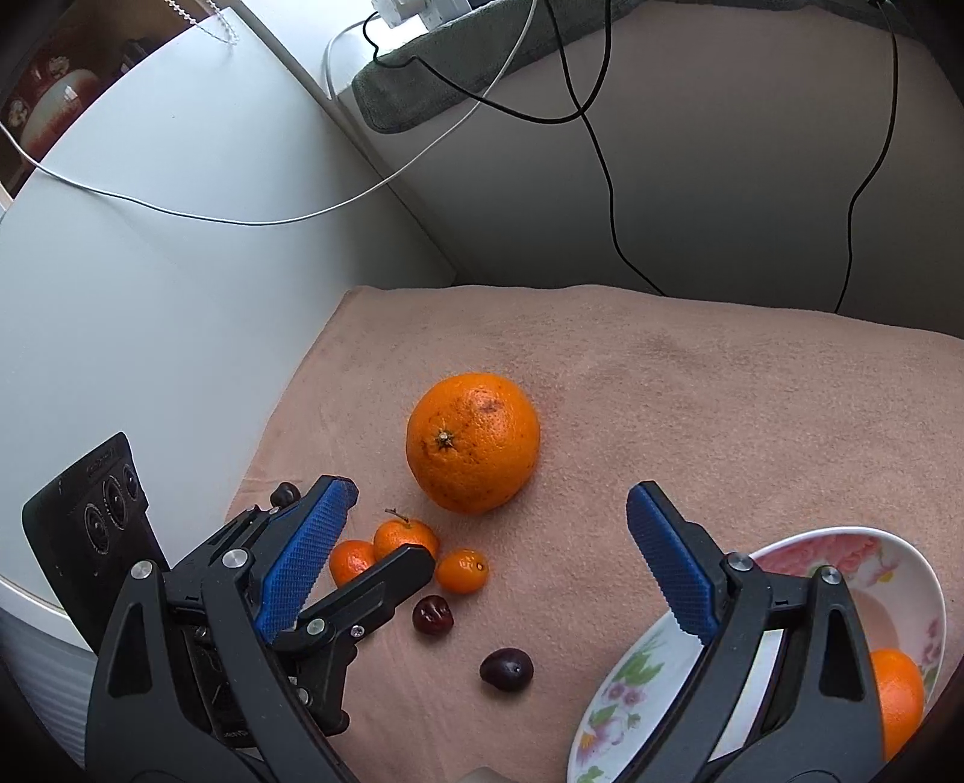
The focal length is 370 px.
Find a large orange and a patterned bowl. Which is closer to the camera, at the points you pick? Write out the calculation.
Large orange: pixel (473, 430), depth ≈ 17.0 cm
Patterned bowl: pixel (664, 653), depth ≈ 10.2 cm
Compare the depths: 10.2 < 17.0
Closer to the camera: patterned bowl
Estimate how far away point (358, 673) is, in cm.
17.2
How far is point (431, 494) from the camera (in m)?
0.182
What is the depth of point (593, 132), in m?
0.243
